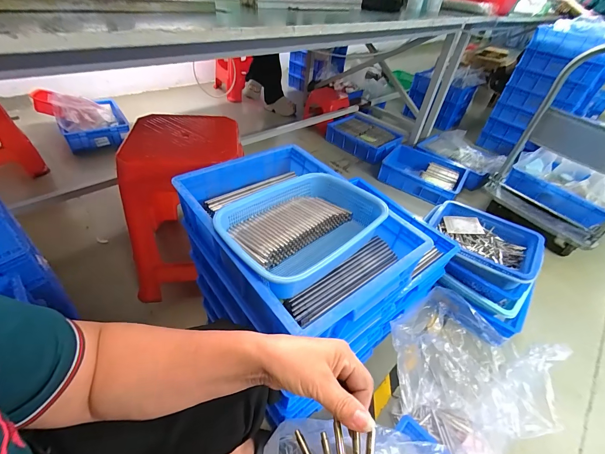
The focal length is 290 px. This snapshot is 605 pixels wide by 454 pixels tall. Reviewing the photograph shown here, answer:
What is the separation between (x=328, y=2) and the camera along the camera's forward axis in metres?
0.93

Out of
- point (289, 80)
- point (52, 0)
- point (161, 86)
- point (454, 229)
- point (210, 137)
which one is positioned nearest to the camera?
point (52, 0)

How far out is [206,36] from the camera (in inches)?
19.33

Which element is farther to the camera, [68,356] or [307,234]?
[307,234]

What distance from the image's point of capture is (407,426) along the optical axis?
0.63m

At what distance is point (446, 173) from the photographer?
5.073 ft

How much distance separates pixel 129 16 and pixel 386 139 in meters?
1.55

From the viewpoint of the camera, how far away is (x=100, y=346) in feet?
0.99

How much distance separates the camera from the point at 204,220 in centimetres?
47.9

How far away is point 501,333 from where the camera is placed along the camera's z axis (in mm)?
871

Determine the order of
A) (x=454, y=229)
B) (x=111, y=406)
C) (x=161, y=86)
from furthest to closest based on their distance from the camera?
(x=161, y=86)
(x=454, y=229)
(x=111, y=406)

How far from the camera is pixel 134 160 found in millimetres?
646

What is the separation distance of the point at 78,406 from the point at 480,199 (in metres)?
1.77

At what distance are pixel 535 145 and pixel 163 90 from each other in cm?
215.8

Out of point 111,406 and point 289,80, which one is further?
point 289,80

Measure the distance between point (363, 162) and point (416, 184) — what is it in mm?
351

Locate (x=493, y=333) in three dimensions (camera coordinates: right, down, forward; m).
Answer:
(0.572, 0.320, 0.871)

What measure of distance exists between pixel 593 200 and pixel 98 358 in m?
1.61

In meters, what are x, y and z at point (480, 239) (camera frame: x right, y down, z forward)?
(0.561, 0.040, 0.915)

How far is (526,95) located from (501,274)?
1.53 meters

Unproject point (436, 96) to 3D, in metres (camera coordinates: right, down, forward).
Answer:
(0.782, -0.764, 1.694)

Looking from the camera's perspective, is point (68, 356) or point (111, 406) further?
point (111, 406)

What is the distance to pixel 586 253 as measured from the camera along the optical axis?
130.6cm
